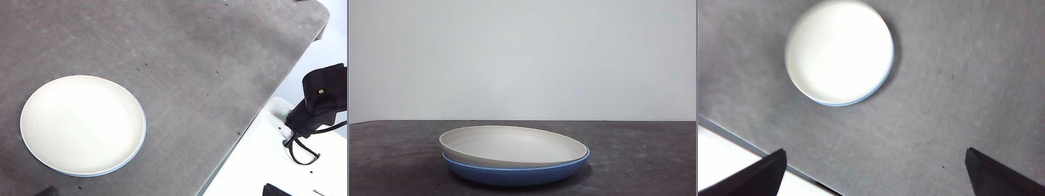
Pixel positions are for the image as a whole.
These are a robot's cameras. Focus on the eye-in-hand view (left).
The real-world width of the blue plate seen at (134, 151) is close to 212 mm.
The white plate seen at (83, 124) measures 212 mm across.
A string stretched from the blue plate seen at (134, 151) to the white plate seen at (83, 124) would measure 107 mm.
